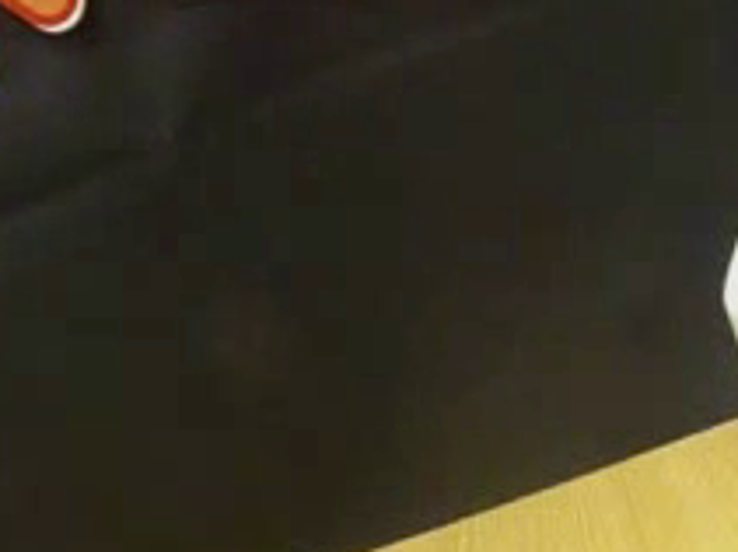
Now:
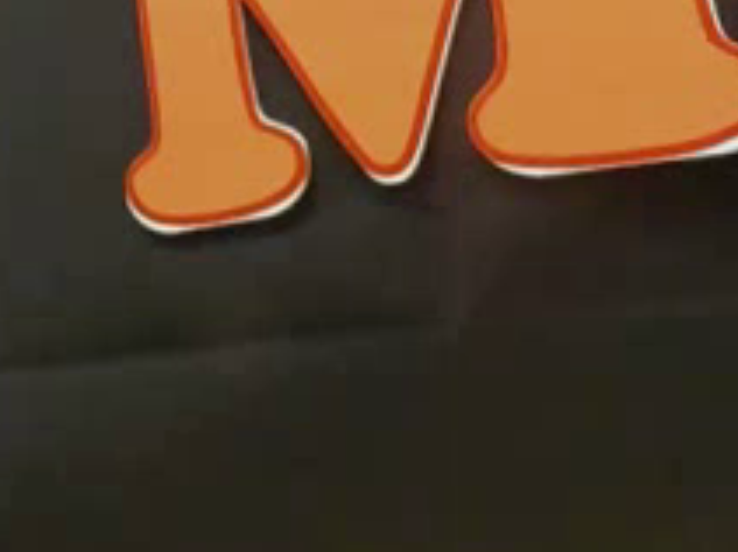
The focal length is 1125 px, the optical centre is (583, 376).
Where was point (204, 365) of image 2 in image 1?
out of view
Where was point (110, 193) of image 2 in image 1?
out of view
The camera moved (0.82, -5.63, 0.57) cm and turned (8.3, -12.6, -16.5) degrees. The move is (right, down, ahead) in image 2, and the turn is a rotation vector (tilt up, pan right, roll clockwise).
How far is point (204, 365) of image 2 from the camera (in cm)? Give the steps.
Same point in image 1: out of view, so can't triangulate
Depth ≈ 61.6 cm
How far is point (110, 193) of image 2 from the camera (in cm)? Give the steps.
Same point in image 1: out of view, so can't triangulate
Depth ≈ 60.0 cm
